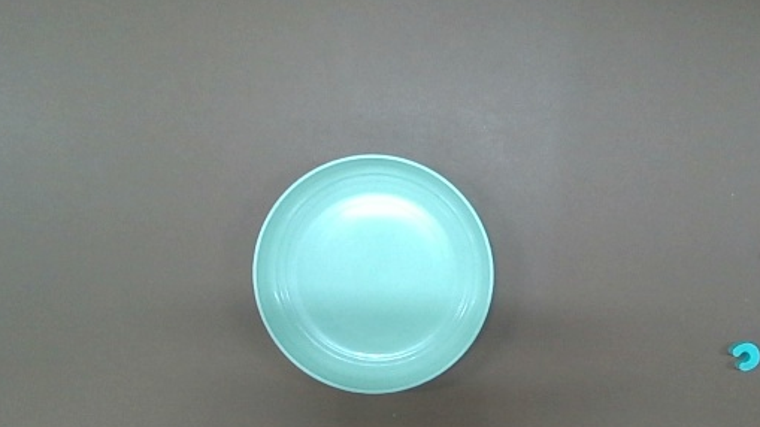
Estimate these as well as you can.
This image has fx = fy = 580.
Looking at the picture, what's the actual width of the green plate?
Answer:
19.7 cm
Estimate the distance between the camera and the green plate.
Answer:
49.5 cm
